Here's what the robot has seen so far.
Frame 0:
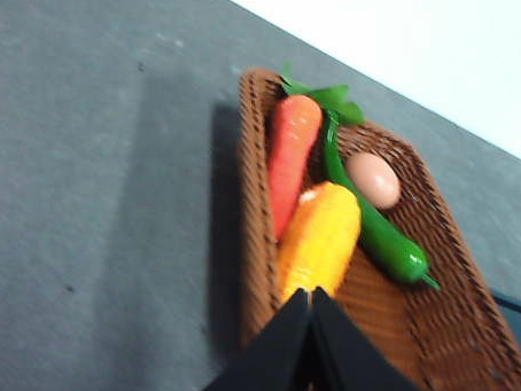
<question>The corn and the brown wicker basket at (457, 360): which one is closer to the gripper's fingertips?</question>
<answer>the corn</answer>
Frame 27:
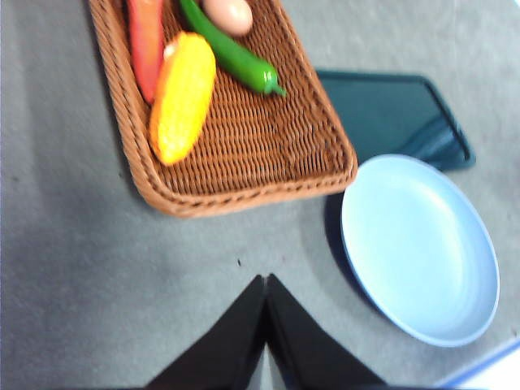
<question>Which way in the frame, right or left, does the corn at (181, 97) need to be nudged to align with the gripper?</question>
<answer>right</answer>
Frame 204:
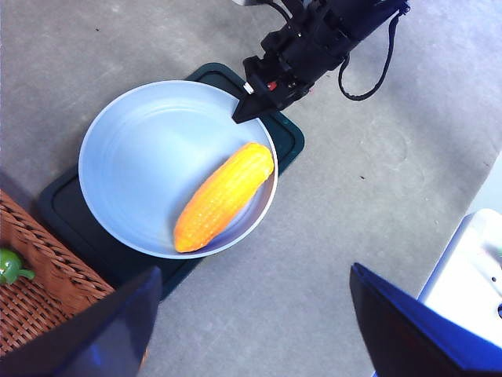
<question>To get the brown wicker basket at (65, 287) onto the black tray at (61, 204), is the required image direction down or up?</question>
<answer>up</answer>
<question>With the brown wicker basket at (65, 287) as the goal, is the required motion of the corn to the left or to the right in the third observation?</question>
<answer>left</answer>
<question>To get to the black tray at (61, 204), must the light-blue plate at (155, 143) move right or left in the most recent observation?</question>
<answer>left</answer>
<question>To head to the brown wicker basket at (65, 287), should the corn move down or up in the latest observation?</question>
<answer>down</answer>
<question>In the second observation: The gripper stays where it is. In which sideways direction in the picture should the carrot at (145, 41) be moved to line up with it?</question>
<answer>right</answer>
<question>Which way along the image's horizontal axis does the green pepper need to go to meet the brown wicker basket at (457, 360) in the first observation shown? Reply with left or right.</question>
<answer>right</answer>
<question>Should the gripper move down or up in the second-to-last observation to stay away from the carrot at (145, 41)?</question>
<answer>down</answer>
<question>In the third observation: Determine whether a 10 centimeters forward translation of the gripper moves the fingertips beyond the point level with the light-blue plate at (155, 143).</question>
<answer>no</answer>
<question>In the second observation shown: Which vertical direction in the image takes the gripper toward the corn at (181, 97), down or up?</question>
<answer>up</answer>
